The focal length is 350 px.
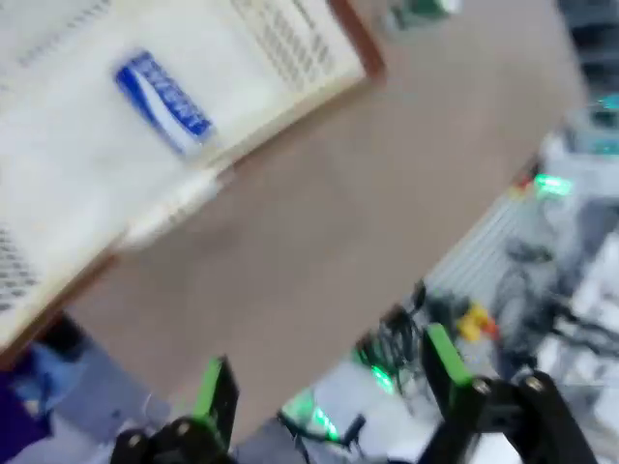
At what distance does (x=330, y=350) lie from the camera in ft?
1.755

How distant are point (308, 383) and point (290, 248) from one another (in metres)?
0.223

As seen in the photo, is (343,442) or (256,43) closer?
(256,43)

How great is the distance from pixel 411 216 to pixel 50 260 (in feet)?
1.705

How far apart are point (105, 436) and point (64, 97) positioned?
1.472m

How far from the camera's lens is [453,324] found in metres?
0.752

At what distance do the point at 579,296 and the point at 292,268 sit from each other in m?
1.113

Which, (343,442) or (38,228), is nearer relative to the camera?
(38,228)

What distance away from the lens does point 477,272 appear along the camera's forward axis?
2.723 feet

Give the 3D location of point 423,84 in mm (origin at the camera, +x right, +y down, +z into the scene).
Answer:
(174, -269, 505)

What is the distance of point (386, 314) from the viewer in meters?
0.565

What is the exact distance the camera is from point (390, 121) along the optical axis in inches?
19.51

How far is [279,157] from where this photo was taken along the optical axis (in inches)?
17.48

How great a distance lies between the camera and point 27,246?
315 mm

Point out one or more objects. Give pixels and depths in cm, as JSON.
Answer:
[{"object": "blue-and-white can", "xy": [162, 92], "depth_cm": 34.9}]

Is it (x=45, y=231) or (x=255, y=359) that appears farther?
(x=255, y=359)

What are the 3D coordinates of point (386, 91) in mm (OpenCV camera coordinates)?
(106, -240, 482)

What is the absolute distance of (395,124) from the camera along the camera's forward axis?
499 mm
